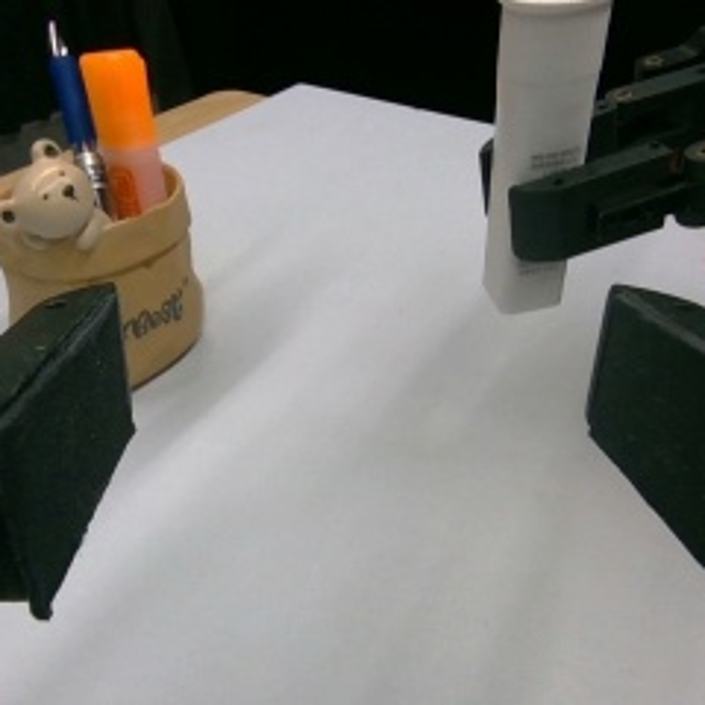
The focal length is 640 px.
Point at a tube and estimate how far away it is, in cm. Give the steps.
Pixel: (541, 163)
Endpoints: (493, 152), (583, 158)
Span in the image = √((583 - 493)² + (158 - 152)²) = 90 px
Real span ≈ 2.3 cm
Depth = focal length · real span / span in the image = 640 · 2.3 / 90 = 16.4 cm
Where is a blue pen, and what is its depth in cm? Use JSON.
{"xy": [71, 95], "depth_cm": 27.0}
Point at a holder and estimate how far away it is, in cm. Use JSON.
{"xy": [133, 277], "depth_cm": 24.9}
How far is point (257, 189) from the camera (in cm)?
43.9
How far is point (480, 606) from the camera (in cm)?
20.0
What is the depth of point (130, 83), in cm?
25.0
